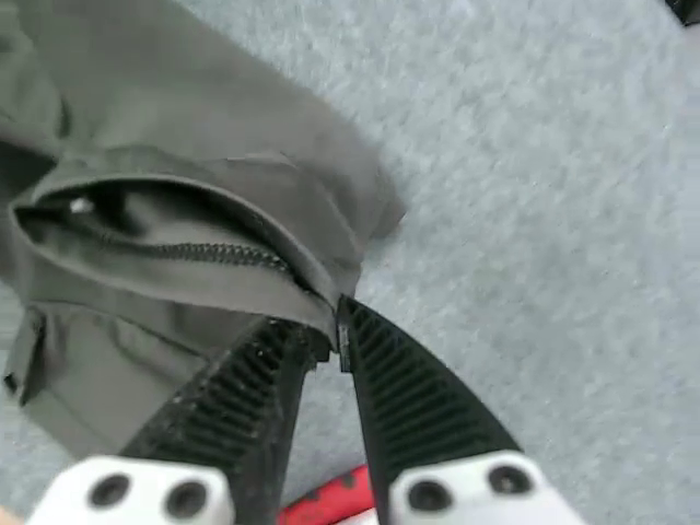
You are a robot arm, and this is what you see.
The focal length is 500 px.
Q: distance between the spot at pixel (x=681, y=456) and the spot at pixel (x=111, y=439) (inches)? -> 16.9in
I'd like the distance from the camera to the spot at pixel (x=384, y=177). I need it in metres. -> 0.303m
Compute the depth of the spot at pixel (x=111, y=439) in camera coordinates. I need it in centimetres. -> 26.9cm
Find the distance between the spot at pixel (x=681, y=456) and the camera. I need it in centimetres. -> 40.3cm
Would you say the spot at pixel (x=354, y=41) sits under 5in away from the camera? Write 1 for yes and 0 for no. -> 0
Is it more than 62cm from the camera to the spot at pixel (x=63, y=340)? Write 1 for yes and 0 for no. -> 0
